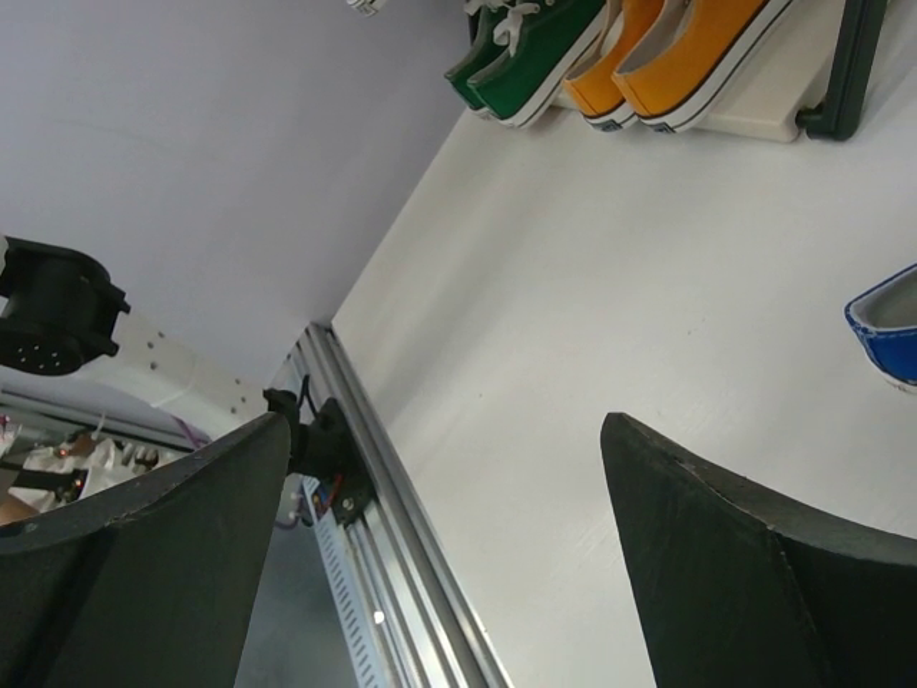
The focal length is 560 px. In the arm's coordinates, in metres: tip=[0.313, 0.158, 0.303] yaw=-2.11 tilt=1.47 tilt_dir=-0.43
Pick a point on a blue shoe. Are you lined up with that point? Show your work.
Blue shoe: pixel (883, 314)
Spot straight below the gripper: (796, 567)
Offset right in the picture ≈ 0.092 m
Offset up in the picture ≈ 0.099 m
Picture right, in the arm's axes = (cos(yaw), sin(yaw)) = (cos(-2.11), sin(-2.11)) = (-0.513, -0.858)
Picture up, in the arm's axes = (-sin(yaw), cos(yaw)) = (0.858, -0.513)
Move = offset right · picture right + offset up · picture up = 0.092 · (-0.513, -0.858) + 0.099 · (0.858, -0.513) = (0.038, -0.130) m
Goal = tip + move = (0.313, 0.158) + (0.038, -0.130) = (0.351, 0.028) m
Length of the move = √(0.038² + (-0.130)²) = 0.135 m
Lined up (within 0.02 m)? 0.135 ≥ 0.02, so no
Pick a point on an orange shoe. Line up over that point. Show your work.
Orange shoe: pixel (674, 78)
Spot straight below the gripper: (796, 567)
Offset right in the picture ≈ 0.038 m, ignoring height (the point only appears left of the landing spot because of the viewpoint)
Offset up in the picture ≈ 0.346 m
Picture right, in the arm's axes = (cos(yaw), sin(yaw)) = (cos(-2.11), sin(-2.11)) = (-0.513, -0.858)
Picture up, in the arm's axes = (-sin(yaw), cos(yaw)) = (0.858, -0.513)
Move = offset right · picture right + offset up · picture up = 0.038 · (-0.513, -0.858) + 0.346 · (0.858, -0.513) = (0.277, -0.210) m
Goal = tip + move = (0.313, 0.158) + (0.277, -0.210) = (0.590, -0.052) m
Length of the move = √(0.277² + (-0.210)²) = 0.348 m
Lined up already (within 0.02 m)? 0.348 ≥ 0.02, so no
